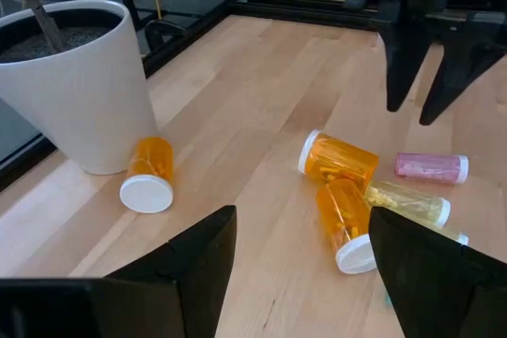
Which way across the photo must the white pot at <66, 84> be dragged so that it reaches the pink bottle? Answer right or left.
right

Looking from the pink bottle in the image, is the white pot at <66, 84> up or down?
up

